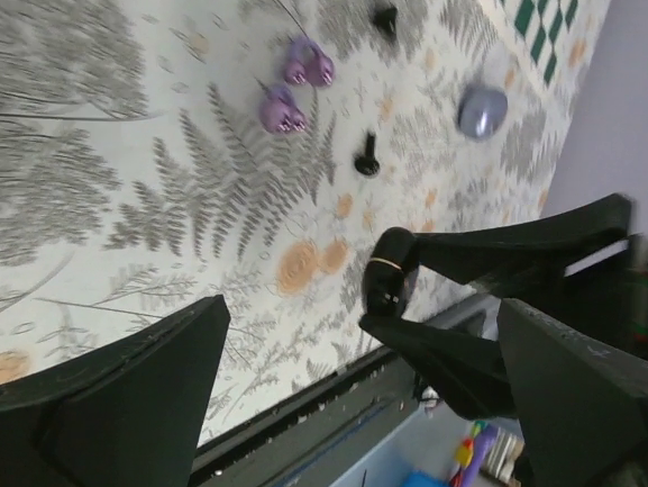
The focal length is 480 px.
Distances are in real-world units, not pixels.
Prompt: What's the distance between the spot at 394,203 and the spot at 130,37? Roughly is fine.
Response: 25 centimetres

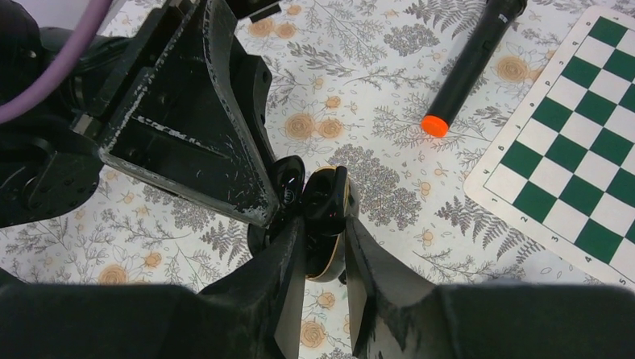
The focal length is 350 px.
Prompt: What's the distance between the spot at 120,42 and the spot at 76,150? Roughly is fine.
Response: 8 centimetres

